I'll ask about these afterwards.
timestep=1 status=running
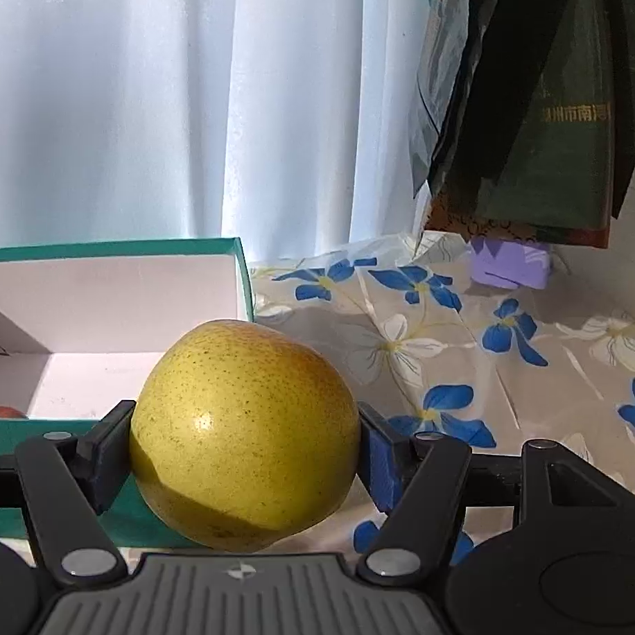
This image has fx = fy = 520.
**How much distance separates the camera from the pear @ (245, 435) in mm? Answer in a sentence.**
The camera sees the pear @ (245, 435) at a depth of 98 mm.

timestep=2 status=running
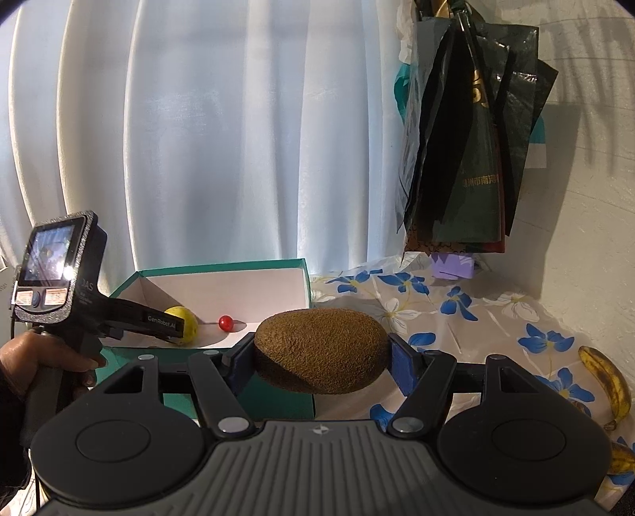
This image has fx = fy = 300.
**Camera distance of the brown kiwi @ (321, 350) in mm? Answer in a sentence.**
Along the camera's viewing axis, the brown kiwi @ (321, 350) is 115 mm out.

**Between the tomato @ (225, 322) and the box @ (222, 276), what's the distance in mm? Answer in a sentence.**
The direct distance between the tomato @ (225, 322) and the box @ (222, 276) works out to 74 mm.

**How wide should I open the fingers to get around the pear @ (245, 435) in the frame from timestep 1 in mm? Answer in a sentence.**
From the image, the width of the pear @ (245, 435) in the frame from timestep 1 is estimated at 52 mm.

